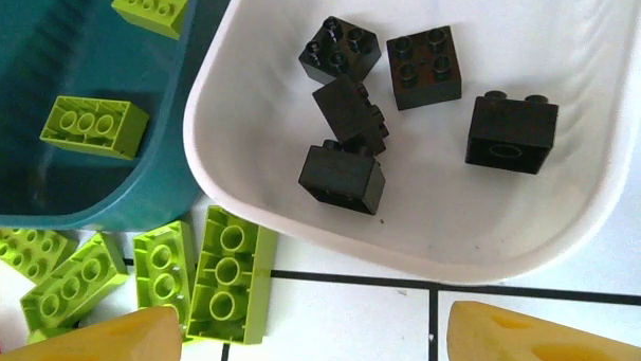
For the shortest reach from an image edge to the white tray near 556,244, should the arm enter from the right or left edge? Right
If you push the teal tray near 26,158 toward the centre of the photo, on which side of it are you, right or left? Left
